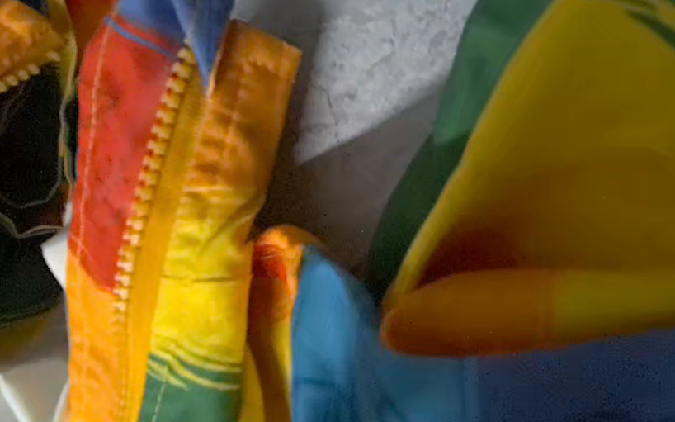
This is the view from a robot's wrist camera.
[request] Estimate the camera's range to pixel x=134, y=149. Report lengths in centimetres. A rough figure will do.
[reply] 14 centimetres
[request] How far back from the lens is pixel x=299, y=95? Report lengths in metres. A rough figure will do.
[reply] 0.17 metres
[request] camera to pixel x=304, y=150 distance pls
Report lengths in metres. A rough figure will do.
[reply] 0.17 metres
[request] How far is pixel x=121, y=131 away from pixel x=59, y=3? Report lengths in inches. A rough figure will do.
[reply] 3 inches
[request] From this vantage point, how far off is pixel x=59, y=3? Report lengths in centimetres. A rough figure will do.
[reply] 20 centimetres
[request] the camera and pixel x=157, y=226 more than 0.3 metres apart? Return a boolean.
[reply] false
